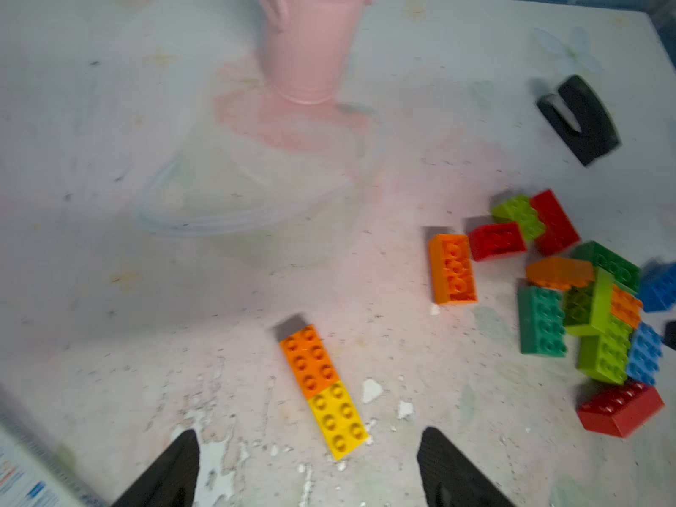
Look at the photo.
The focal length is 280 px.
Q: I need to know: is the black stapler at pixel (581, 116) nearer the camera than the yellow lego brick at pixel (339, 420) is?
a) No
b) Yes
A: a) No
